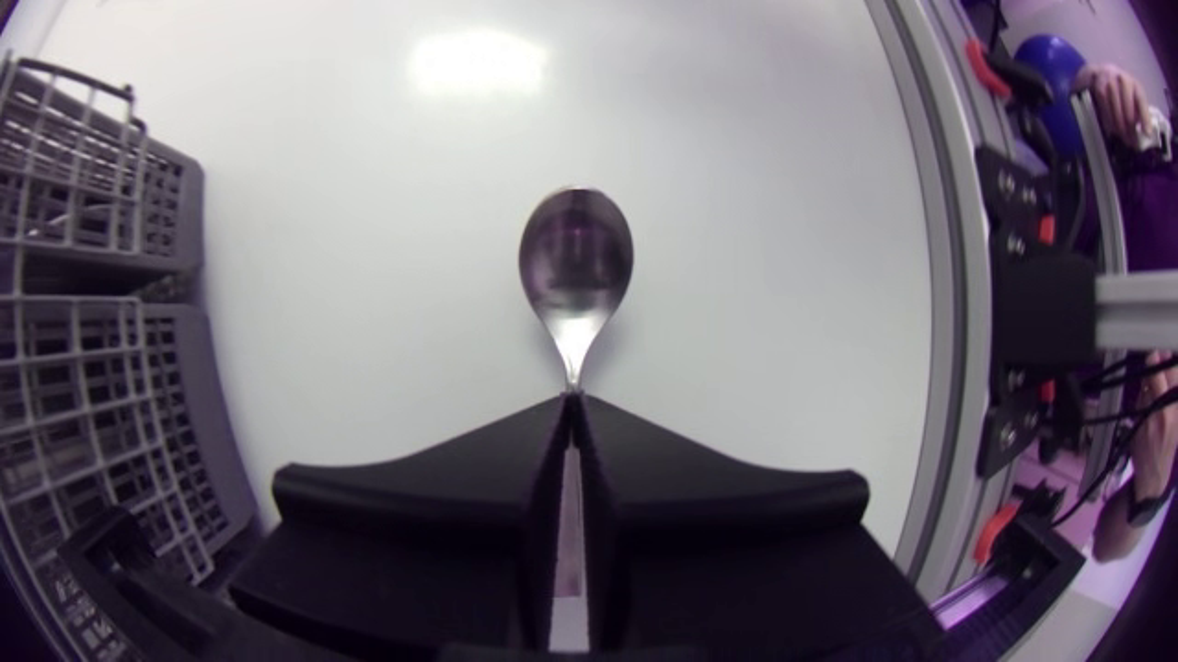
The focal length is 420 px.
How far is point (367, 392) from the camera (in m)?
0.124
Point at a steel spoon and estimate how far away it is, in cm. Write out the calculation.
Pixel: (575, 262)
Opposite edges: (523, 285), (628, 285)
Size in pixels = 628 − 523 = 105 px
Actual size ≈ 2.7 cm
Depth = focal length × actual size / size in pixels = 420 × 2.7 / 105 = 10.8 cm
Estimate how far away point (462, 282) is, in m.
0.129
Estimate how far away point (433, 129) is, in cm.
12.9
